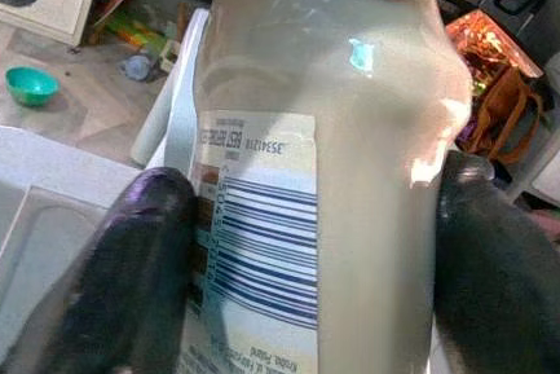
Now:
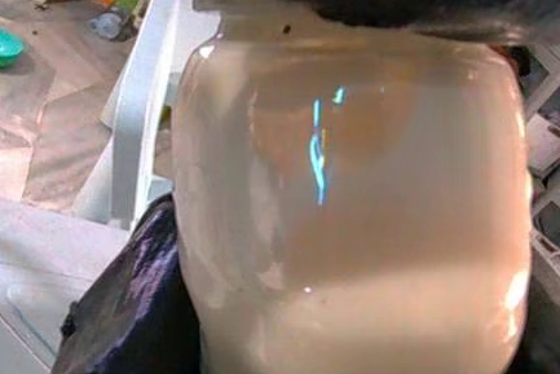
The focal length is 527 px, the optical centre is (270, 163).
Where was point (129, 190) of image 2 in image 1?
hidden
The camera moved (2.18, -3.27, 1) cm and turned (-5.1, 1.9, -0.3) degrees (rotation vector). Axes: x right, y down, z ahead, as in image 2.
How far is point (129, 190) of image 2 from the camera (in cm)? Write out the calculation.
Match in image 1: hidden, so can't triangulate
Depth by eye ≈ 52.9 cm
